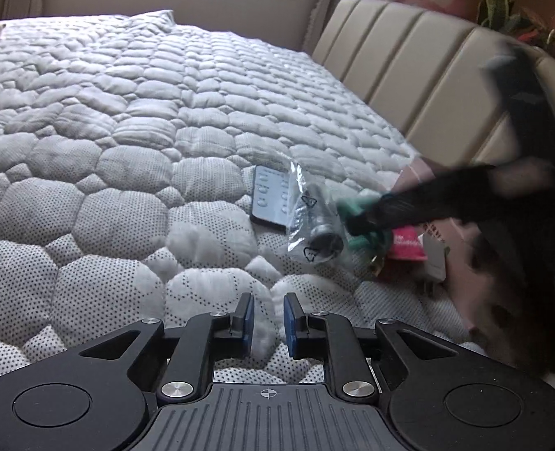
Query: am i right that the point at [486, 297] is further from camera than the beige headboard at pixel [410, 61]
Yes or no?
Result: no
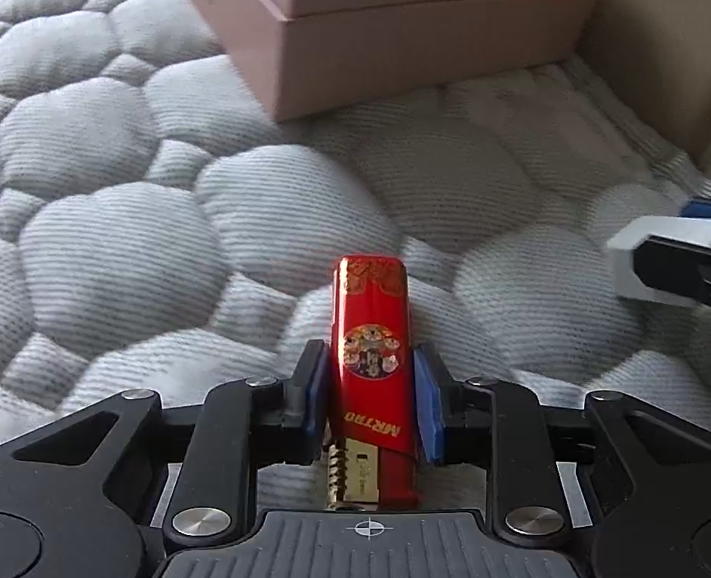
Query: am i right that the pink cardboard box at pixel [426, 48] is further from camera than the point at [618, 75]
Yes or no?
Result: no
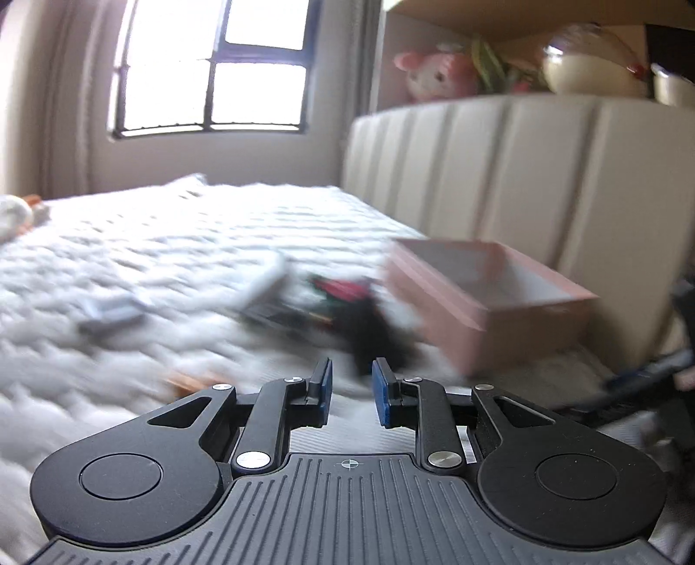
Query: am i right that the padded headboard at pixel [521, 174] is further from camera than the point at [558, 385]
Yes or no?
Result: yes
